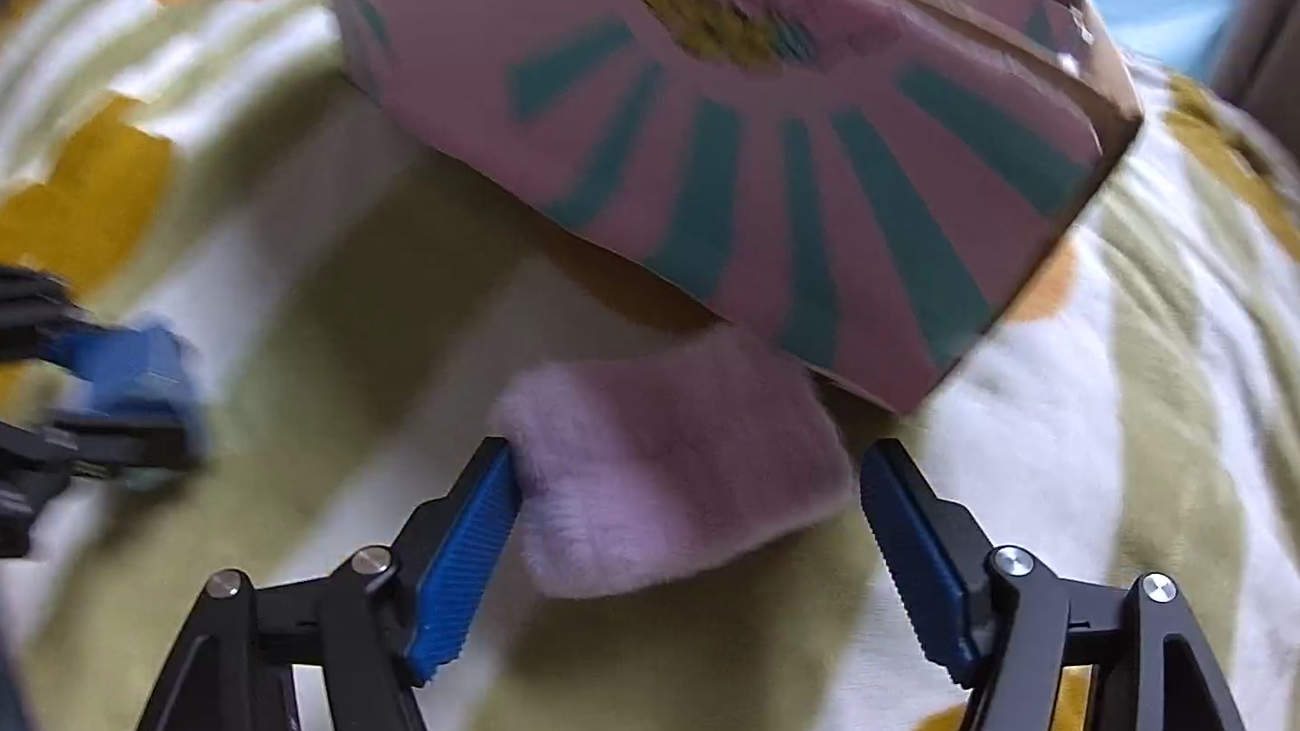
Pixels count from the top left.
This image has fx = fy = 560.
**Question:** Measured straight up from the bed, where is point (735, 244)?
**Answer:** About 36 mm.

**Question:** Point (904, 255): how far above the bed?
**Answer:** About 56 mm.

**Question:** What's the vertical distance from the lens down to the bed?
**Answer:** About 137 mm.

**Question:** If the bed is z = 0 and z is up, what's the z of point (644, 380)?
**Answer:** About 31 mm.

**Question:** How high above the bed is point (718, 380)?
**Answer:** About 30 mm.

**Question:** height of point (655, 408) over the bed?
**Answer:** About 30 mm.

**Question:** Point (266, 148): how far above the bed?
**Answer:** About 15 mm.

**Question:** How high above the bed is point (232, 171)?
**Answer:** About 15 mm.

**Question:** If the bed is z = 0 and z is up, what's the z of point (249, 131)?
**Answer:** About 19 mm.

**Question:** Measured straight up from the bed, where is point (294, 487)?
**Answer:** About 0 mm.

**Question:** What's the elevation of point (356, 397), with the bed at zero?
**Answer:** About 0 mm.

